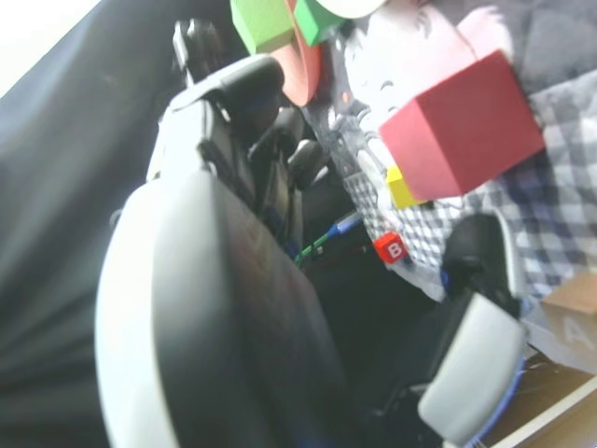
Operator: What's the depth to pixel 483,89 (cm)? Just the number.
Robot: 10.9
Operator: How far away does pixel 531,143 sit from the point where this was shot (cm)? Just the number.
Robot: 11.2
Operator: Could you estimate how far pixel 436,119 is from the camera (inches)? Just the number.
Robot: 4.2
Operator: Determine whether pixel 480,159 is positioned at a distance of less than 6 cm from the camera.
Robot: Nope
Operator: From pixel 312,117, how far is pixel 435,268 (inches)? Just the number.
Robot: 8.6
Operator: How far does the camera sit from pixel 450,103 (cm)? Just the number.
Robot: 10.8
